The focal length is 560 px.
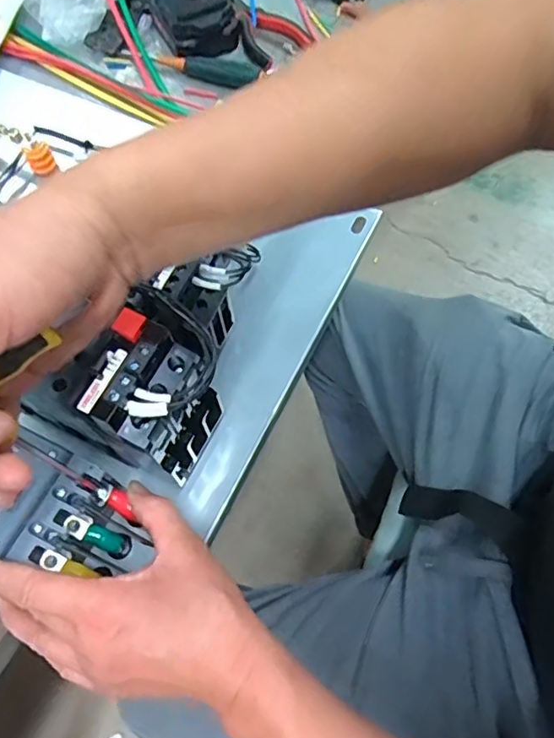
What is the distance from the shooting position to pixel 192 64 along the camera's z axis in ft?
1.952

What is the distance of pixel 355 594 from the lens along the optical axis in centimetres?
52.0

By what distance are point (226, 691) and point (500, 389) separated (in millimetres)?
380

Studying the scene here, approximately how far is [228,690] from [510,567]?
23.8 centimetres

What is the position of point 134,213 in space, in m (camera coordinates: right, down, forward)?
(-0.061, -0.067, 0.243)

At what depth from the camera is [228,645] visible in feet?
1.060

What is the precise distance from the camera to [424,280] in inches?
48.72

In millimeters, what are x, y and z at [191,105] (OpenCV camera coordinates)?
(-87, -268, 580)

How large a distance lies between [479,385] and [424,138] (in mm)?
336

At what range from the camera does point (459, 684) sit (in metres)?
0.433

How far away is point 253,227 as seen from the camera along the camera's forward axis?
0.933 feet

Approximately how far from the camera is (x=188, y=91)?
0.595 metres

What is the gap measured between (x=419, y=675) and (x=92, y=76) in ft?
2.143

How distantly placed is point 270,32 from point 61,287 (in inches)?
21.21

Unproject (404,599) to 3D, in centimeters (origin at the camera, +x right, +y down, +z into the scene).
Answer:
(11.3, 20.3, 48.8)

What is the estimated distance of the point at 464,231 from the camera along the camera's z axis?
125.3cm

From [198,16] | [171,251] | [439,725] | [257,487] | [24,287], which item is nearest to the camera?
[24,287]

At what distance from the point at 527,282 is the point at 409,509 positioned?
862 mm

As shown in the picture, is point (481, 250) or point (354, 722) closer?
point (354, 722)

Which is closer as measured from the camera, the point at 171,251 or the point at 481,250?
the point at 171,251

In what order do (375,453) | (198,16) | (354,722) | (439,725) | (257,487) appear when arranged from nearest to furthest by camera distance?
(354,722), (439,725), (198,16), (375,453), (257,487)

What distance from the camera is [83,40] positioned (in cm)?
62.2

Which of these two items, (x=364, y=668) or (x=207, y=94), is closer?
(x=364, y=668)
